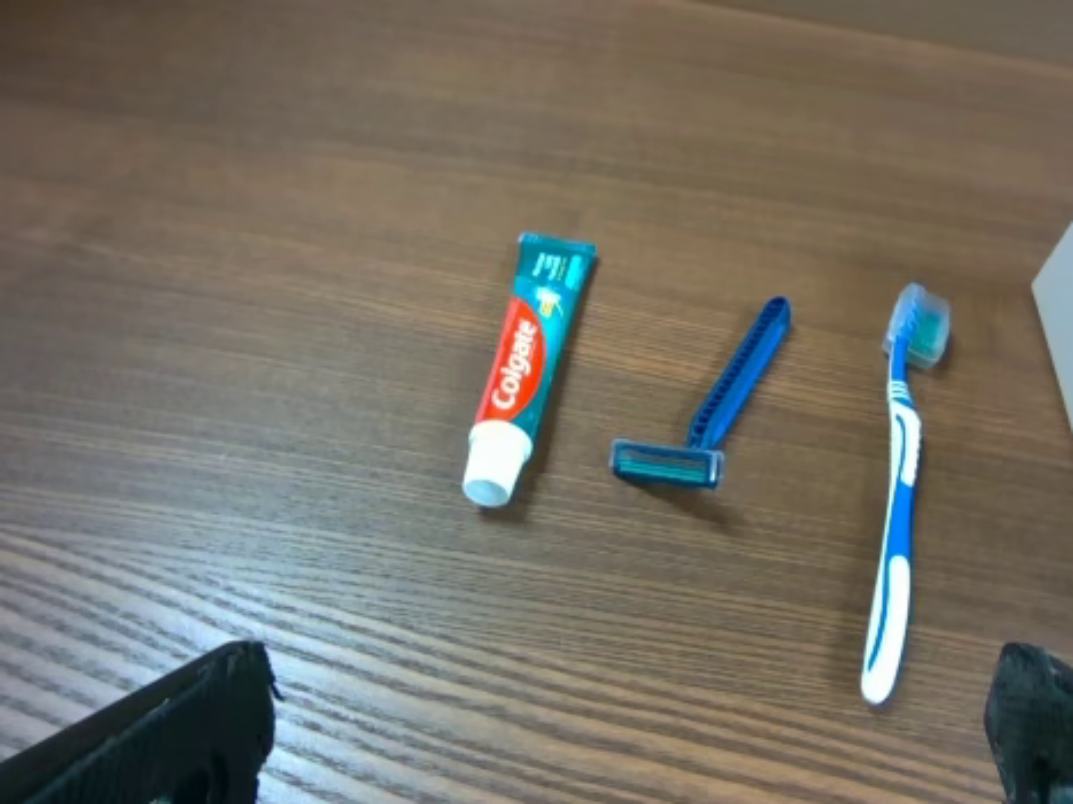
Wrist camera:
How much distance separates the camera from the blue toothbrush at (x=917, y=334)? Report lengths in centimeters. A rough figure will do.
31 cm.
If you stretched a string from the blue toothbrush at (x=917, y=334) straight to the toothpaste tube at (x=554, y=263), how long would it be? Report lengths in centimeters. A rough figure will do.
16 cm.
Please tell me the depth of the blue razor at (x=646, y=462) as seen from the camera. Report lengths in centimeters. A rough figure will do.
26 cm.
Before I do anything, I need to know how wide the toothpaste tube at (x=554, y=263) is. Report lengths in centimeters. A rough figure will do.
2 cm.
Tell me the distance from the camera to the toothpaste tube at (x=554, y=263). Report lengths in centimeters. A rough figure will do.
32 cm.
